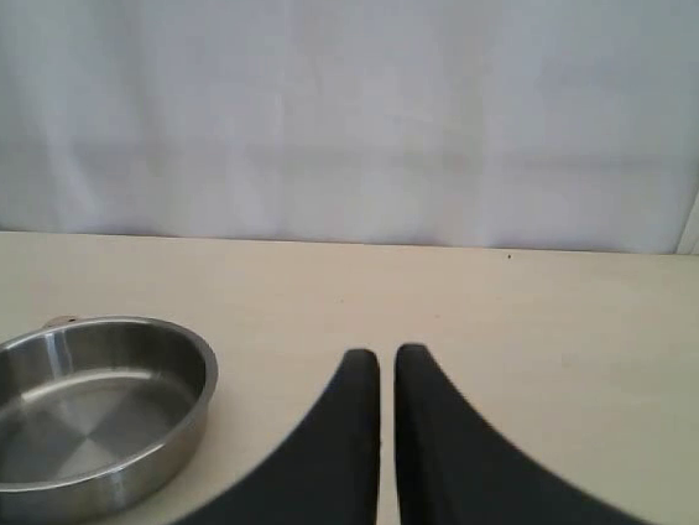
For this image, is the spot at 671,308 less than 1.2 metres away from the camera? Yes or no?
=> Yes
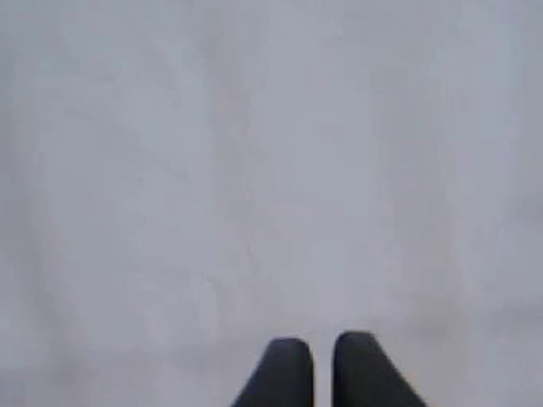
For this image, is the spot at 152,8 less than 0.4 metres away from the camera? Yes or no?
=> No
